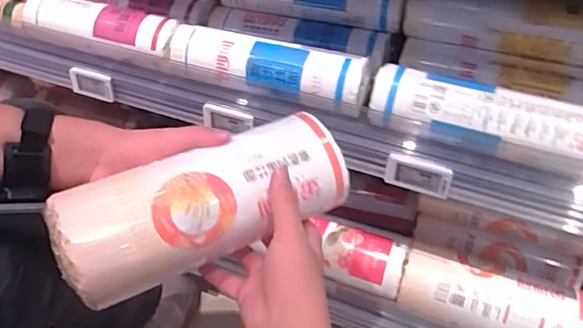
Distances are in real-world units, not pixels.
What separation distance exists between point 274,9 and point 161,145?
0.980 ft

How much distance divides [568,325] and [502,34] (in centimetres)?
37.5

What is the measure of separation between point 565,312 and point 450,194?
249 millimetres

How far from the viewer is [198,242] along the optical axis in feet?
1.303

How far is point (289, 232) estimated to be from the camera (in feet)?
1.287

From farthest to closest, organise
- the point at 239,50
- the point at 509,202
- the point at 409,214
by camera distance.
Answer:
the point at 409,214 → the point at 239,50 → the point at 509,202

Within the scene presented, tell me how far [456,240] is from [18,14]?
2.332ft

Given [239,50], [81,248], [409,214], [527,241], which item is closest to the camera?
[81,248]

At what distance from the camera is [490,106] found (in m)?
0.505

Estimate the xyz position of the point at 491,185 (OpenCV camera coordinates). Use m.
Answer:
(0.215, 0.023, 0.540)

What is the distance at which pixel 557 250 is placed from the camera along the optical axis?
68.7 cm

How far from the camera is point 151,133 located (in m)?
0.443

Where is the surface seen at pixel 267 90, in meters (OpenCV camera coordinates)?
(-0.028, -0.087, 0.600)

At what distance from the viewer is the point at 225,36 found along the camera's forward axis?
0.616 m

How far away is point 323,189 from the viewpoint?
0.438 meters

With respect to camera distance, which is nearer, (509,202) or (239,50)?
(509,202)

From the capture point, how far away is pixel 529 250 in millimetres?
721

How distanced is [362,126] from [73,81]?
0.410 m

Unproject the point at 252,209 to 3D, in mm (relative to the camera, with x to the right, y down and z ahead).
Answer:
(-32, 38, 413)

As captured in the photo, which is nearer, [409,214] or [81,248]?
[81,248]

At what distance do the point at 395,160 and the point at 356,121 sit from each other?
66mm

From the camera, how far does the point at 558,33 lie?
20.71 inches

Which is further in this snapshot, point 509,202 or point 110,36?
point 110,36
